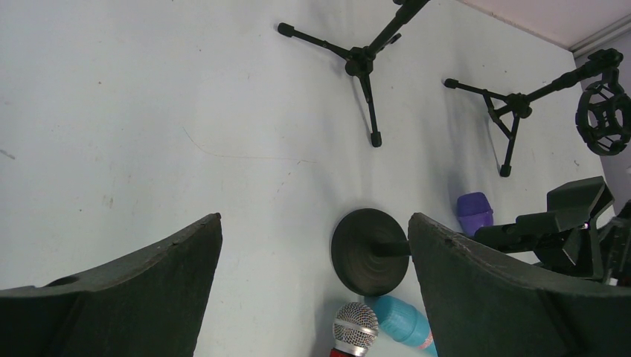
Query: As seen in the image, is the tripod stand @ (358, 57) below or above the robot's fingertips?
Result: Above.
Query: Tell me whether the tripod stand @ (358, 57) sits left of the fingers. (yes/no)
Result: No.
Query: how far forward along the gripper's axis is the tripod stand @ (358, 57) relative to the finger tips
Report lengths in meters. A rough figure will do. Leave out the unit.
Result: 0.33
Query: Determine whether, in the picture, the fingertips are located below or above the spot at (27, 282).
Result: Above.
